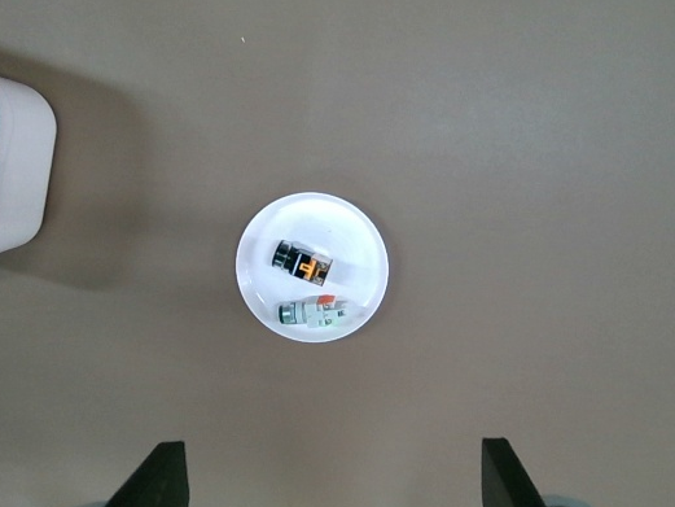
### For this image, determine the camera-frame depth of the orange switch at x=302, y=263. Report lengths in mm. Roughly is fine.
Seen from the camera, the orange switch at x=302, y=263 lies at a depth of 587 mm.

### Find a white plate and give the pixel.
x=354, y=243

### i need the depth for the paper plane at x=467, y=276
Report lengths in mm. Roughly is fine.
I'd need a view that shows the paper plane, and this one doesn't.

